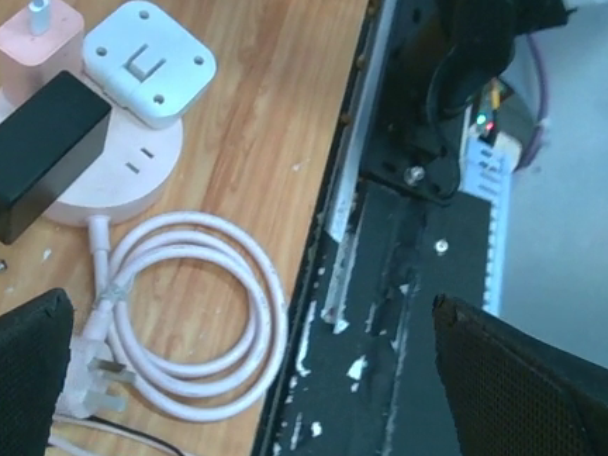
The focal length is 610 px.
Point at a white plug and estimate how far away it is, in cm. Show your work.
Pixel: (151, 65)
Edge pixels: (100, 24), (193, 102)
Size in pixels = √((193 - 100)² + (102 - 24)²) = 121 px
Physical size ≈ 6.6 cm
Depth = focal length × physical size / size in pixels = 610 × 6.6 / 121 = 33.3 cm
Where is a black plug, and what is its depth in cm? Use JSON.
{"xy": [31, 156], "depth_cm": 26.1}
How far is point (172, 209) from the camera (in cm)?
35.7
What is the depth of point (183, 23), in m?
0.41
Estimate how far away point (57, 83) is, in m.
0.28
